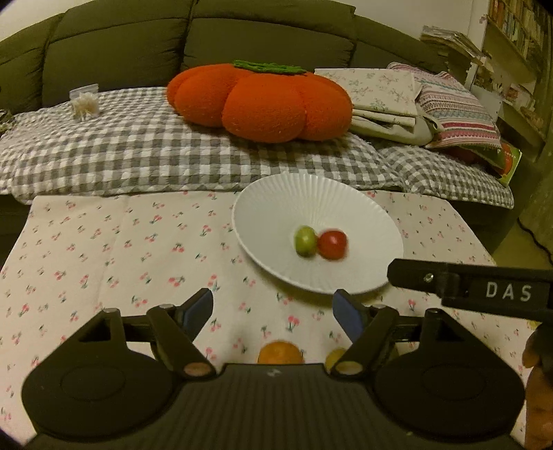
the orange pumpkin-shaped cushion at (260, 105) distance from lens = 34 cm
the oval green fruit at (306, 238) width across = 3 cm
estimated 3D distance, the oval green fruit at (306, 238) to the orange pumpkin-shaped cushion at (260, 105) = 20 cm
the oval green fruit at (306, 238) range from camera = 29 cm
